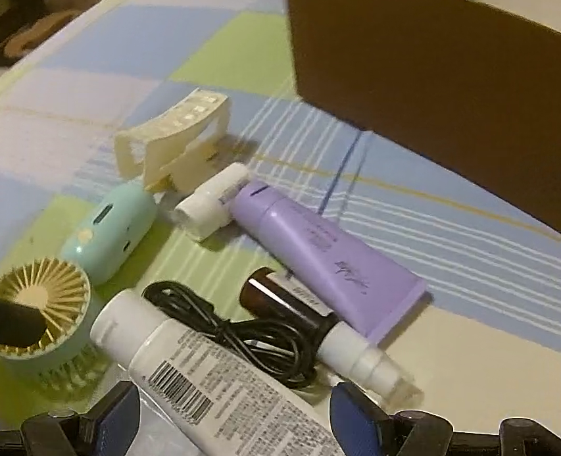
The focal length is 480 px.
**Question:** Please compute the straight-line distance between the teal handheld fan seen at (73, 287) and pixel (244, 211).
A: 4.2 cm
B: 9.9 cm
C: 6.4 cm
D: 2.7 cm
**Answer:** B

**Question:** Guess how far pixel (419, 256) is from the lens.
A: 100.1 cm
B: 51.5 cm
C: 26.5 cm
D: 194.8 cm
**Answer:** C

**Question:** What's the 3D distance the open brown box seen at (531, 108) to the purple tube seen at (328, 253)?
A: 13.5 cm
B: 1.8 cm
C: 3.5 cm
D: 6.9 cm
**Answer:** A

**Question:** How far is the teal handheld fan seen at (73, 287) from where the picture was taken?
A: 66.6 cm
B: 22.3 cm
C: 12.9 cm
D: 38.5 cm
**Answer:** B

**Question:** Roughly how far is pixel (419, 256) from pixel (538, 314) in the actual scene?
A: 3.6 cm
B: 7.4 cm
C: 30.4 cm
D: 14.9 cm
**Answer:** B

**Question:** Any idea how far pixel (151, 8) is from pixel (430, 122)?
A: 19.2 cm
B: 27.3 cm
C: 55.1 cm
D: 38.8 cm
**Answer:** D

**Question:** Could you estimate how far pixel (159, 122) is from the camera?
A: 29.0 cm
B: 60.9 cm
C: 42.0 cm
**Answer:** A

